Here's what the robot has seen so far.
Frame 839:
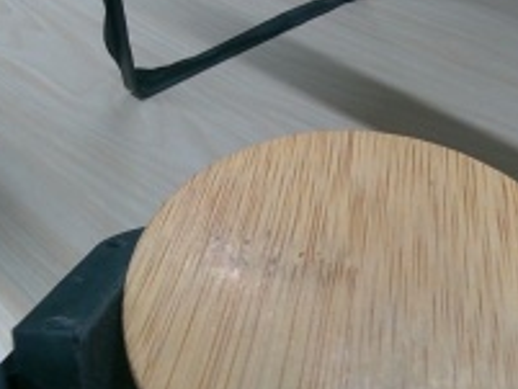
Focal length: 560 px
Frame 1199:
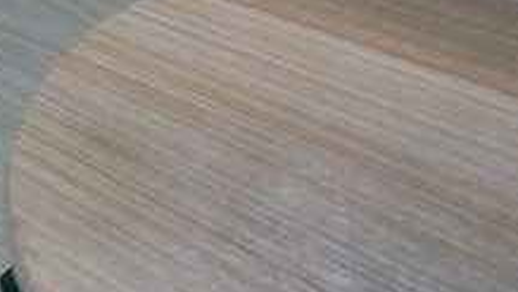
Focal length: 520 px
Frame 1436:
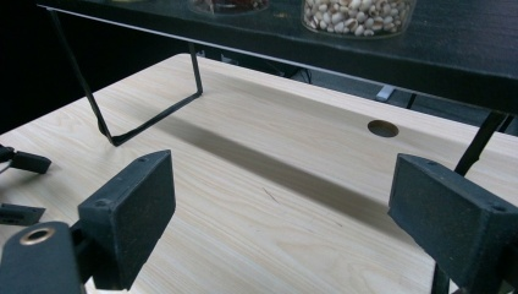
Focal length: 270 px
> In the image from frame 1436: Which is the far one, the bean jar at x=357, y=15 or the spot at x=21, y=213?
Looking at the bean jar at x=357, y=15 and the spot at x=21, y=213, the one further back is the spot at x=21, y=213.
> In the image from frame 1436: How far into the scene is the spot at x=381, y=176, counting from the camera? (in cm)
The camera sees the spot at x=381, y=176 at a depth of 36.0 centimeters.
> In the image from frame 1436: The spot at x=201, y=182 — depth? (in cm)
From where the picture was taken, the spot at x=201, y=182 is about 35.7 centimeters away.
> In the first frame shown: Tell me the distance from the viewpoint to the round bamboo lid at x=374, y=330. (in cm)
From where the picture was taken, the round bamboo lid at x=374, y=330 is about 7.1 centimeters away.
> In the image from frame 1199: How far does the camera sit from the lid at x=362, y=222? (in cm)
The z-distance from the camera to the lid at x=362, y=222 is 6.7 centimeters.
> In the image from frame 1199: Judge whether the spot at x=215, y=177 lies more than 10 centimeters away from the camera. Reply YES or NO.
NO
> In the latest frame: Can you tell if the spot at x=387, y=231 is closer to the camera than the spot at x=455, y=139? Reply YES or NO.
YES
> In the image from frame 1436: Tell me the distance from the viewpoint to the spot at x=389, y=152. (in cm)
From the lens, the spot at x=389, y=152 is about 39.8 centimeters away.
